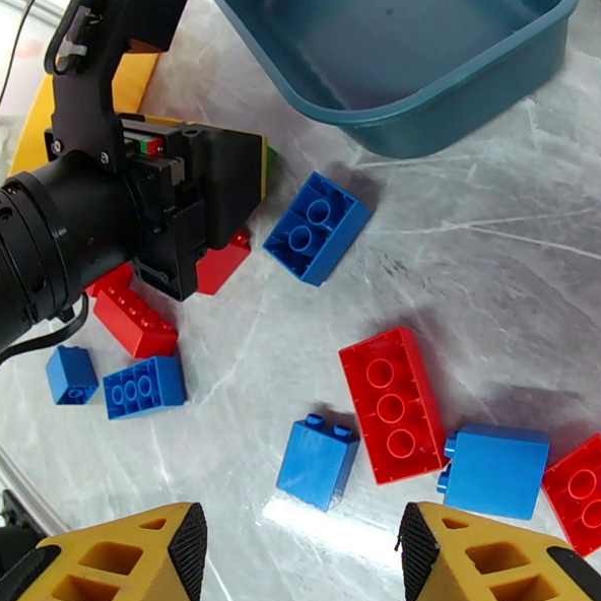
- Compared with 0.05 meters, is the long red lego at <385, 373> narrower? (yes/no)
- Yes
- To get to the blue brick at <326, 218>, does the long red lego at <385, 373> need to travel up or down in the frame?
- Up
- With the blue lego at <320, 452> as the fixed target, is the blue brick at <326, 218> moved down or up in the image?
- Down
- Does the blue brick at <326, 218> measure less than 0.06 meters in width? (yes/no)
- Yes
